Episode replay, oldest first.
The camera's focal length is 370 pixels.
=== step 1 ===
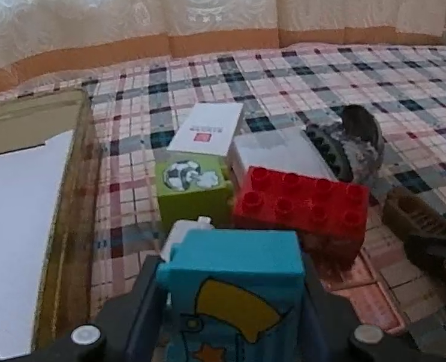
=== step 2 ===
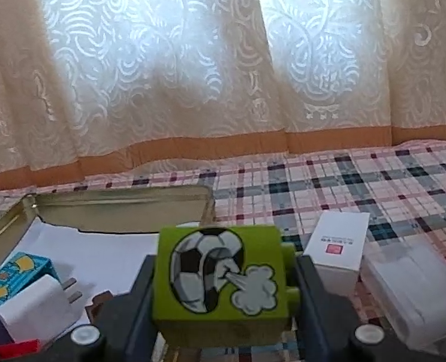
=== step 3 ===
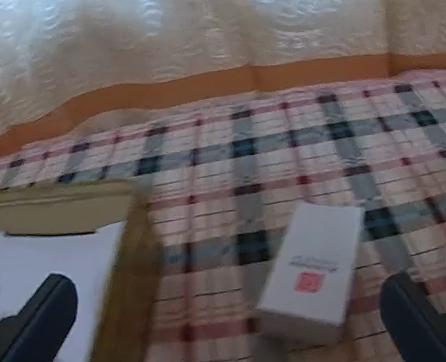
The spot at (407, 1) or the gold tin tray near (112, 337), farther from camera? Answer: spot at (407, 1)
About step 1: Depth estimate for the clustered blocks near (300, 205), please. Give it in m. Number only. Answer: 0.171
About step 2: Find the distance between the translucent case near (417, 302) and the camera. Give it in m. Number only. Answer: 0.187
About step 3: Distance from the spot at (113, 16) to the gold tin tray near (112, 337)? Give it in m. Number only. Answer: 0.293
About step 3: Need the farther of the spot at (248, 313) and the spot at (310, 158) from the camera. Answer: spot at (310, 158)
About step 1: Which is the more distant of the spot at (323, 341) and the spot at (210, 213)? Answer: spot at (210, 213)
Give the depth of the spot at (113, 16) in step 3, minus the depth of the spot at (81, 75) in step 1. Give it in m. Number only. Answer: -0.111
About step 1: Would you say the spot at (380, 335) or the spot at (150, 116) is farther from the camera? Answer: spot at (150, 116)
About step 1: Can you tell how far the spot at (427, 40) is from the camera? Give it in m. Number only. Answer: 0.515
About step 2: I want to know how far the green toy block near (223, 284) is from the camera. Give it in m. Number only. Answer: 0.101
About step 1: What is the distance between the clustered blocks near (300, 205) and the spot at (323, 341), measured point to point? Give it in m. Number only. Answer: 0.098
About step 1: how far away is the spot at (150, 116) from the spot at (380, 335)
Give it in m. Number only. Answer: 0.295
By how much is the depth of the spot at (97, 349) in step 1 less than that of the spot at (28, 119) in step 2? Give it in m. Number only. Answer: 0.377
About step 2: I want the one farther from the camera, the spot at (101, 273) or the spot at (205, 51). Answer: spot at (205, 51)
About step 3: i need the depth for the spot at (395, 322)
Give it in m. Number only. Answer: 0.090
